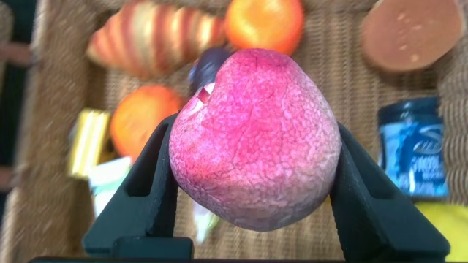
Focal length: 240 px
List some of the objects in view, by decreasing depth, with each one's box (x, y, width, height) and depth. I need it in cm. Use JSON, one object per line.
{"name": "yellow object", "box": [68, 109, 49, 70], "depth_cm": 23.0}
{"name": "wicker basket", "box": [1, 0, 467, 263], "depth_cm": 22.4}
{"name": "croissant", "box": [86, 0, 140, 80], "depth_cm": 22.3}
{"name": "white green packet", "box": [88, 157, 44, 60], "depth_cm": 21.0}
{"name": "round brown bread", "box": [361, 0, 104, 72], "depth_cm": 20.9}
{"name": "orange fruit", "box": [225, 0, 79, 56], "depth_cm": 20.8}
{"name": "white green packet", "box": [193, 200, 26, 44], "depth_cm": 20.8}
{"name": "blue gum container", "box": [378, 97, 71, 101], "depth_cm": 19.8}
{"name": "orange fruit", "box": [110, 85, 74, 76], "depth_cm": 18.7}

